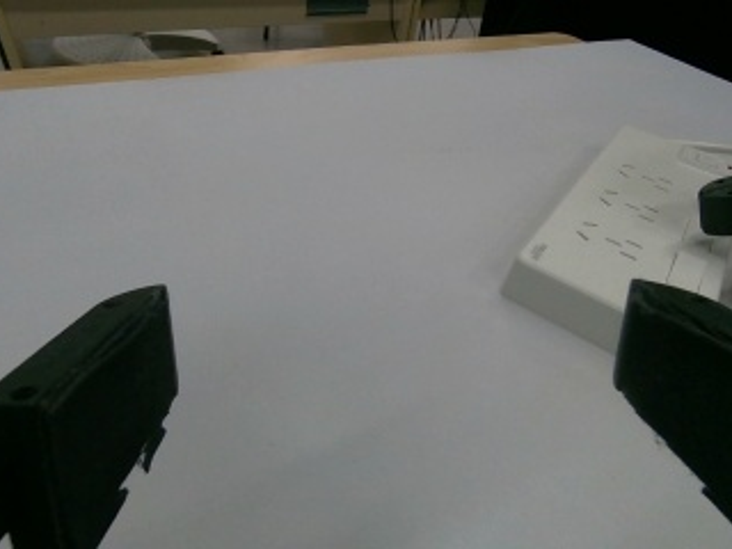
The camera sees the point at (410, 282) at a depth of 252 mm.
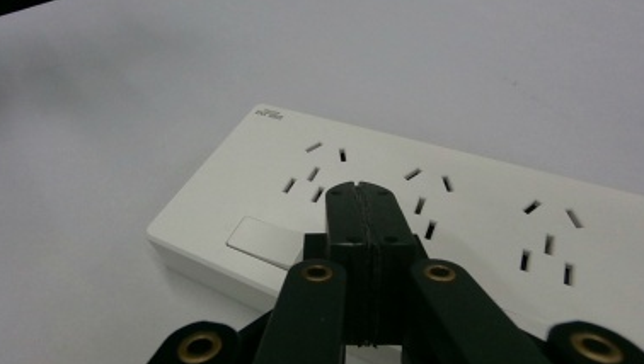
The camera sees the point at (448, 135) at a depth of 194 mm.
